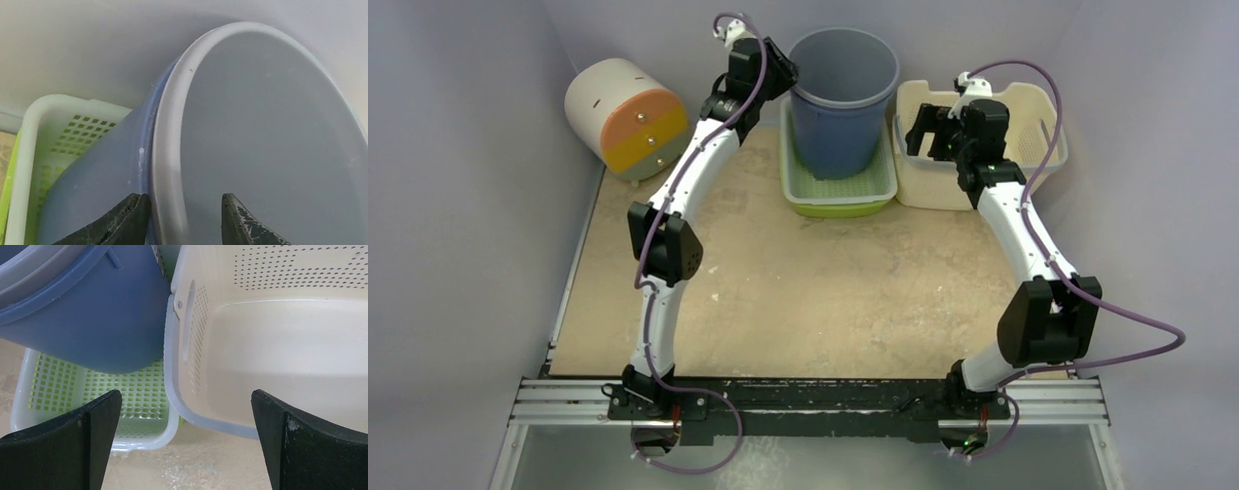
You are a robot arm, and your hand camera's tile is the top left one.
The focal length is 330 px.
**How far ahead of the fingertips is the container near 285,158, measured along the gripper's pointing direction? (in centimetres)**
It's 11.1 centimetres.

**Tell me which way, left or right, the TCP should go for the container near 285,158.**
Should be right.

